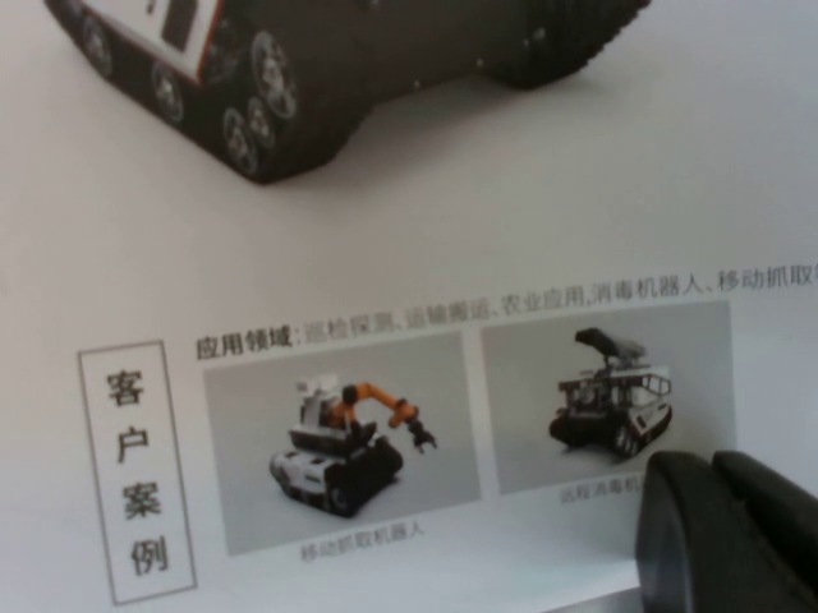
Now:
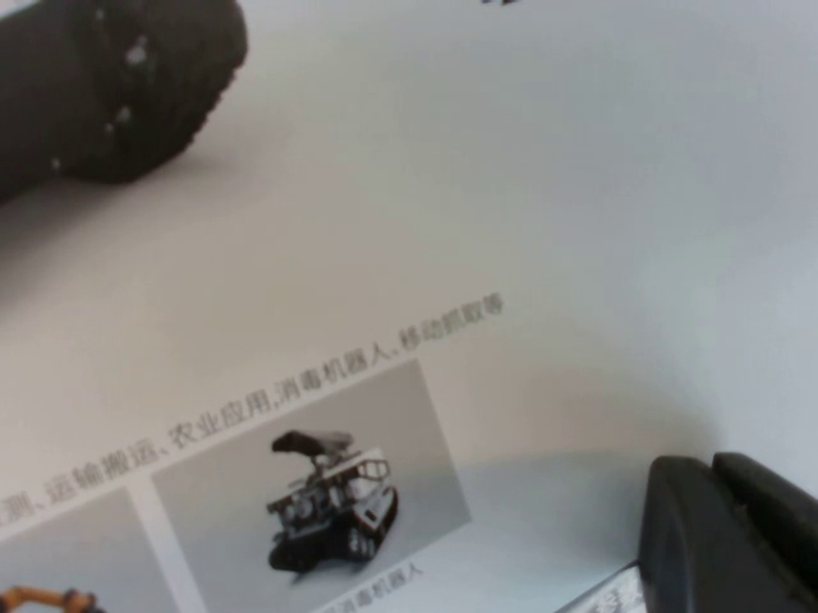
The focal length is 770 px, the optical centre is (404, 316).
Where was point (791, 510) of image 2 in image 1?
on the gripper
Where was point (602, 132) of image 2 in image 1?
out of view
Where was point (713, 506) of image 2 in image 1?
on the gripper
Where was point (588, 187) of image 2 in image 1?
out of view
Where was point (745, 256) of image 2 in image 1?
out of view
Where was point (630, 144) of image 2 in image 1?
out of view
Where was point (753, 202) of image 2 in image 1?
out of view
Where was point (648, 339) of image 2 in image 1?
out of view
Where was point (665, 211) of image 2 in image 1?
out of view
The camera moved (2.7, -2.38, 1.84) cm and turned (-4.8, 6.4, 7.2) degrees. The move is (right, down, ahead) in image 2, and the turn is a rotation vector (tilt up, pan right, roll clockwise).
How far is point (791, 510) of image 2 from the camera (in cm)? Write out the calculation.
Same point in image 1: it moves with the camera, so can't triangulate
Depth ≈ 9.1 cm
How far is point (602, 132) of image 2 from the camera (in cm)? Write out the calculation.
Same point in image 1: out of view, so can't triangulate
Depth ≈ 11.1 cm
